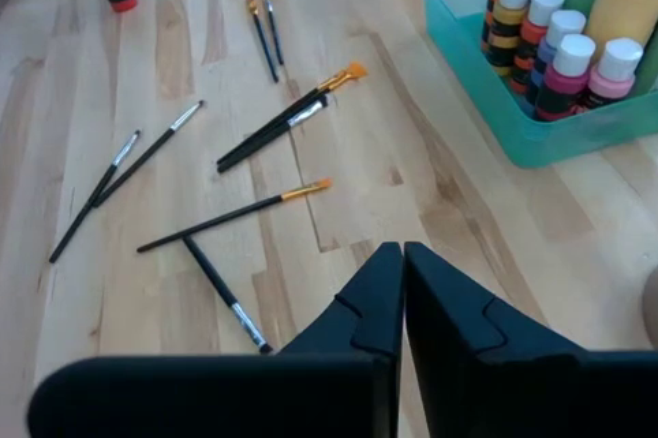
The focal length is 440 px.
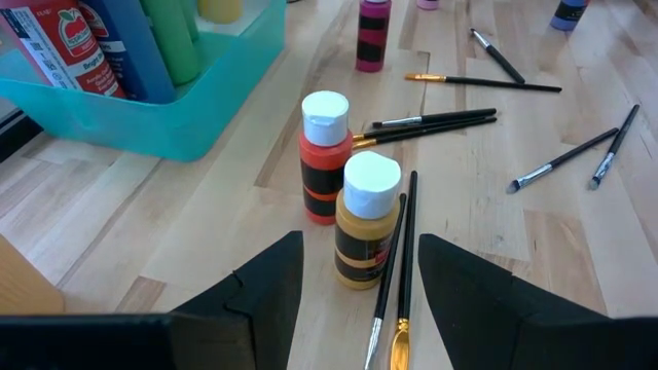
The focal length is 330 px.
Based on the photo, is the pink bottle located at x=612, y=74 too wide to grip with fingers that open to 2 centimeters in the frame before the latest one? yes
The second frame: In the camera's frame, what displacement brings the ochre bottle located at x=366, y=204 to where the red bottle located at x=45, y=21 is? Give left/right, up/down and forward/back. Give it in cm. 22.3 centimeters to the left / 12.7 centimeters up / 7.6 centimeters forward
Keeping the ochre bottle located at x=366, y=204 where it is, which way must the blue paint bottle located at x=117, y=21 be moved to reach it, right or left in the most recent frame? right
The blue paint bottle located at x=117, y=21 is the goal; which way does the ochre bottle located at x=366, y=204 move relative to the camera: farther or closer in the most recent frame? farther
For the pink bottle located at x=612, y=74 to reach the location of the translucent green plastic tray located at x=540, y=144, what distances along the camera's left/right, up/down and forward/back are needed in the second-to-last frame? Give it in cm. 4.4 centimeters to the left / 5.0 centimeters down / 2.9 centimeters forward
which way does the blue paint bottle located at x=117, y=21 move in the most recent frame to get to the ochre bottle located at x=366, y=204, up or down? down
